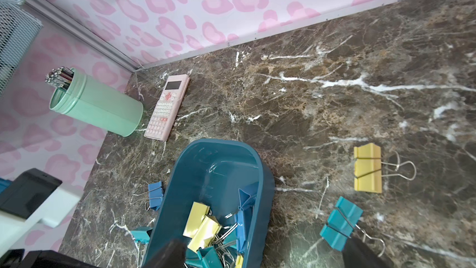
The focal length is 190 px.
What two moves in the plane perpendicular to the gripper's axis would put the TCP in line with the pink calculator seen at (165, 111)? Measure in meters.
0.234 meters left / 0.051 meters down
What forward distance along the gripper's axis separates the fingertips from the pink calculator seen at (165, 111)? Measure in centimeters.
37.3 centimeters
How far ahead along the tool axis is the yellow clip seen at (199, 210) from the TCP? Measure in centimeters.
16.6 centimeters
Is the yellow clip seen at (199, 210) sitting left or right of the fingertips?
left
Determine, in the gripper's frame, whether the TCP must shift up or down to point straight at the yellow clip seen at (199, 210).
down
